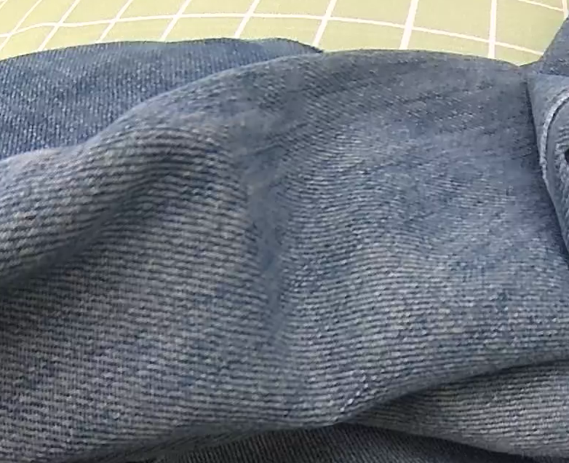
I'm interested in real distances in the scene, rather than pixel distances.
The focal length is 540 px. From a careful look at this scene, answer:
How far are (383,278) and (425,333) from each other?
0.044ft

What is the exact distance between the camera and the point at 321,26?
0.288m

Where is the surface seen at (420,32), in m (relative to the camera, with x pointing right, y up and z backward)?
(0.068, 0.112, -0.280)

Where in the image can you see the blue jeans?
(283, 231)

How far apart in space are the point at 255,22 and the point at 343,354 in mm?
246

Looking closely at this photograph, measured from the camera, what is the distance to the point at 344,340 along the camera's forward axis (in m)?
0.099

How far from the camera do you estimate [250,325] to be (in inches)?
3.77

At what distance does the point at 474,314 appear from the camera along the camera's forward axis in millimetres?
100

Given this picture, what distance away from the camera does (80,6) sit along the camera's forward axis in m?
0.336

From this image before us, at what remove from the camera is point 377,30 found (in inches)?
11.12

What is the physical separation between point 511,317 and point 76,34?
0.316 meters

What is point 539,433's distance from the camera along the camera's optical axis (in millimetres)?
98

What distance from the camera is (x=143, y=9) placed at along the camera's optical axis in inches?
12.57

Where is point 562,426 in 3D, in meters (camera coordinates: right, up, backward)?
(0.057, -0.038, -0.097)
